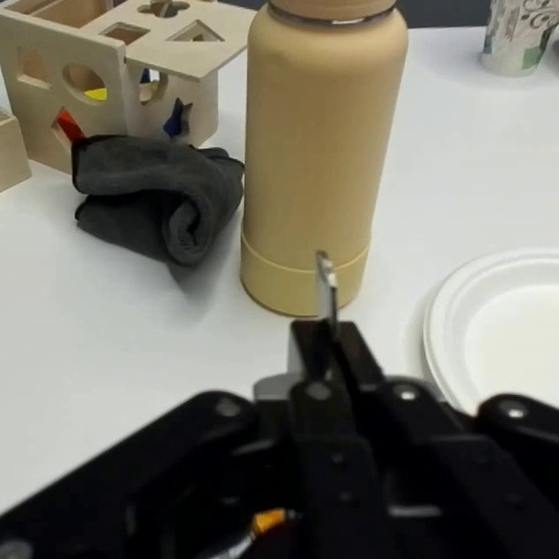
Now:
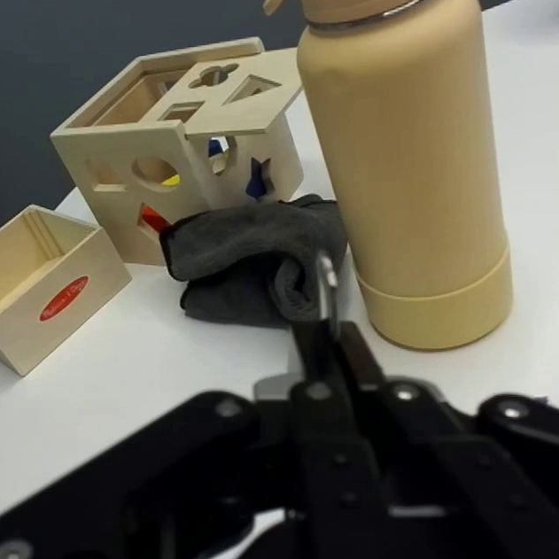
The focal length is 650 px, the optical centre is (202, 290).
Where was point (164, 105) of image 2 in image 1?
[109, 20]
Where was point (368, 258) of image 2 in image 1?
[256, 222]
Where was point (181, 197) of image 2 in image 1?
[102, 114]
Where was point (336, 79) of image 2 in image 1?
[277, 63]
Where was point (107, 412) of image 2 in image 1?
out of view
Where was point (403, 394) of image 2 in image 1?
on the gripper
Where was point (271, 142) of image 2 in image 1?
[199, 89]
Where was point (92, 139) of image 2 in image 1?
[31, 30]
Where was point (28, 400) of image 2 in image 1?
out of view
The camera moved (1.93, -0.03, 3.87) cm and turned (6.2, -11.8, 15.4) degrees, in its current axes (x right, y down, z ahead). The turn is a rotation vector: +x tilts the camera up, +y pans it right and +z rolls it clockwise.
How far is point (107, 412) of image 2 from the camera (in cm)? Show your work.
Match in image 1: out of view, so can't triangulate
Depth ≈ 48.2 cm
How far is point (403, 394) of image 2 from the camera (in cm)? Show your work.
Match in image 1: it moves with the camera, so can't triangulate
Depth ≈ 12.6 cm
